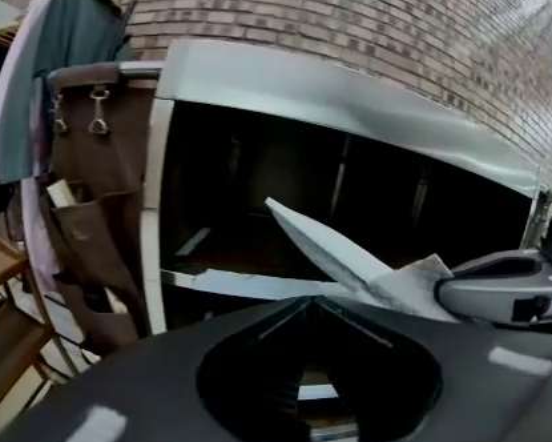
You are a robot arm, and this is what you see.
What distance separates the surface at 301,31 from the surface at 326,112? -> ~70.5 cm
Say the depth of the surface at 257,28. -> About 58.4 cm.
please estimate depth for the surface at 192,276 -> 29.4 cm from the camera.
